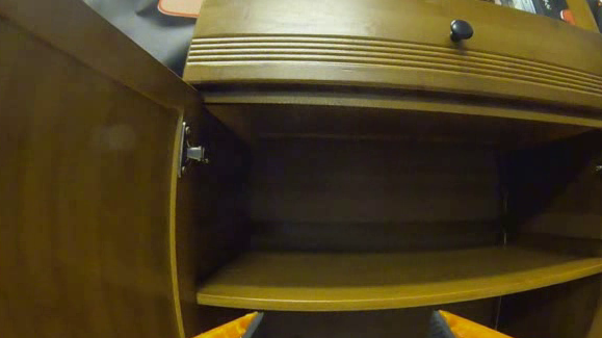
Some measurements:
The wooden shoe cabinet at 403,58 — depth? 29 cm.
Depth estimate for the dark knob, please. 28 cm.
